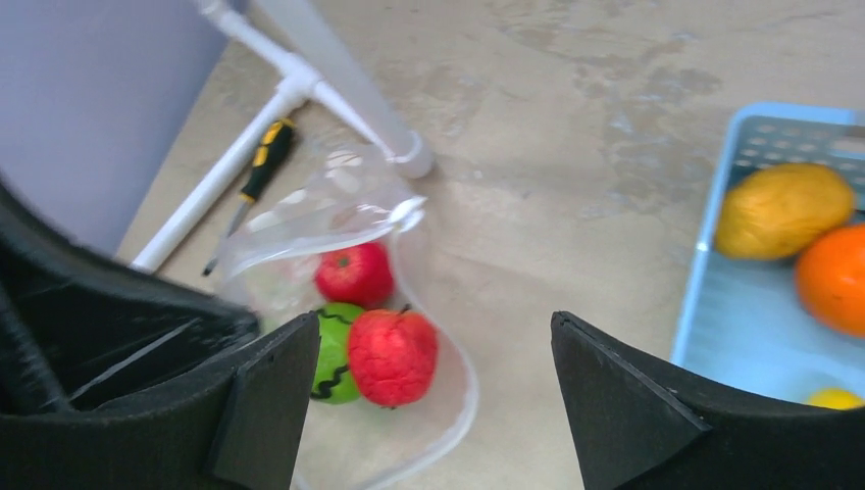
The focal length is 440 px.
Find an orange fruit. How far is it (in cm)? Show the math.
Pixel: (830, 265)
Opposite edges: (829, 232), (829, 327)
Span in pixels = 327 - 232 = 95 px
Physical span: about 6.2 cm
Distance = focal length * physical span / span in pixels = 440 * 6.2 / 95 = 28.7 cm
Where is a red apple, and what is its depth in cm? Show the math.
Pixel: (392, 336)
Opposite edges: (389, 406), (395, 312)
Span in pixels = sqrt((395 - 389)^2 + (406 - 312)^2) = 94 px
Physical span: about 6.2 cm
Distance = focal length * physical span / span in pixels = 440 * 6.2 / 94 = 29.0 cm
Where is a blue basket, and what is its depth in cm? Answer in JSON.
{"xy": [752, 342], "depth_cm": 32.6}
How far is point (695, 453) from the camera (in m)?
0.067
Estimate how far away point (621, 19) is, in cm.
43.4
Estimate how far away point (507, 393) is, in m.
0.373
